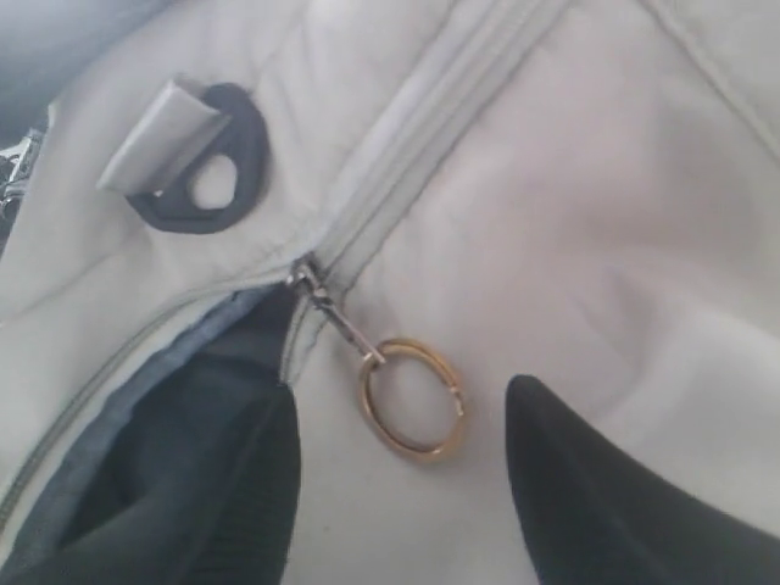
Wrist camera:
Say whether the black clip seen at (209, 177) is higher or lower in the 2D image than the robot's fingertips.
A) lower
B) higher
B
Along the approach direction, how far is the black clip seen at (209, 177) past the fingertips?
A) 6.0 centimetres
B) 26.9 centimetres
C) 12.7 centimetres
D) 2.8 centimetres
A
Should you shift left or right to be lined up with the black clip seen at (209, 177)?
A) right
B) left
B
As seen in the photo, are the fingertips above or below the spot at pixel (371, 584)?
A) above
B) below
A
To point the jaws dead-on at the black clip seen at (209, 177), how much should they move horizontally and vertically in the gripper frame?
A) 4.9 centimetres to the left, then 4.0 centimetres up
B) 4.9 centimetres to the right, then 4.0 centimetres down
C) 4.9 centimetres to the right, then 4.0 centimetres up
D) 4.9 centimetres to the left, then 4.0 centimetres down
A
